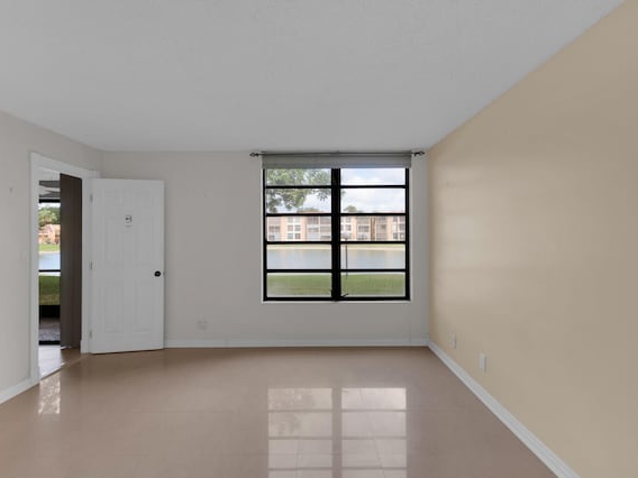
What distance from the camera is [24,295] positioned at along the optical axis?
11.8ft

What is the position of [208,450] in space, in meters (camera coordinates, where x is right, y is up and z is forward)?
(-0.72, -1.38, 2.62)

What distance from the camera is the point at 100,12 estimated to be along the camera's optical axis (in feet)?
6.25

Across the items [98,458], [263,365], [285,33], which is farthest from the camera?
[263,365]

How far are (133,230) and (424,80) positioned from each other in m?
3.73

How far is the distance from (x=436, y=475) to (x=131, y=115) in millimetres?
3579

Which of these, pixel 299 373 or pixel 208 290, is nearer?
pixel 299 373

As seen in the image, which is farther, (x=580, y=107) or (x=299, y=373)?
(x=299, y=373)

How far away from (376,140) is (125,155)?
309 centimetres

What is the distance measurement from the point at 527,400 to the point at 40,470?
311 cm

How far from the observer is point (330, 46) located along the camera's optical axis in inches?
89.1

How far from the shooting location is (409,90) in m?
2.96

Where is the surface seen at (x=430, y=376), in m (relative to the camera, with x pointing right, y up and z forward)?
(1.10, -1.36, 4.00)

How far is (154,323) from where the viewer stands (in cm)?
488

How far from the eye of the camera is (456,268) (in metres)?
4.13

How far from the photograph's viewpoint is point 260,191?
5.03 m

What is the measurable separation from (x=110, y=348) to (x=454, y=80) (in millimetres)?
4596

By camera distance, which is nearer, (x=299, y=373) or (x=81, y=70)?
(x=81, y=70)

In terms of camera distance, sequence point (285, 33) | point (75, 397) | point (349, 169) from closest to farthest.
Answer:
point (285, 33) < point (75, 397) < point (349, 169)

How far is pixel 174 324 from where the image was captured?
499 centimetres

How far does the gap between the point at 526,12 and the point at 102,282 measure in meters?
4.83

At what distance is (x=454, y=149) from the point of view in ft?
13.7

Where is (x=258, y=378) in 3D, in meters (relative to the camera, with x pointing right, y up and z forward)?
(-0.59, -1.37, 3.94)
